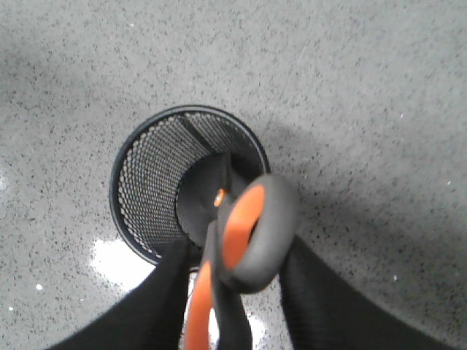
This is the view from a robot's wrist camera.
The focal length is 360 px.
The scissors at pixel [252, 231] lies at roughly 10.1 centimetres from the camera.
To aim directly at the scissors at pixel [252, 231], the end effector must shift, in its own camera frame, up.
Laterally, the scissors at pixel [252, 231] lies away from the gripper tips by 0.4 centimetres right.
